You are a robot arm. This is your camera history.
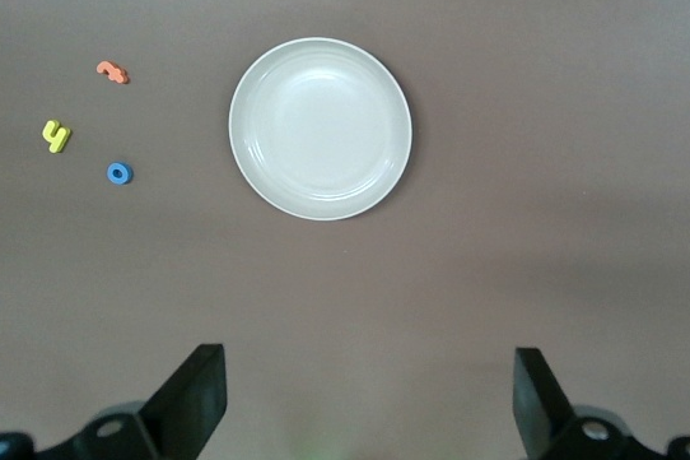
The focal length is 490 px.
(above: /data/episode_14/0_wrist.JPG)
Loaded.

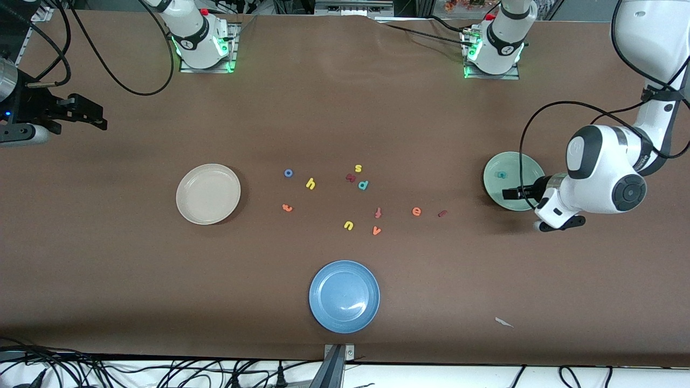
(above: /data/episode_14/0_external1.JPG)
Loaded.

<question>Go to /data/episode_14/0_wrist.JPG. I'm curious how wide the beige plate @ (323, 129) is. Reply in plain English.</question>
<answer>20.2 cm</answer>
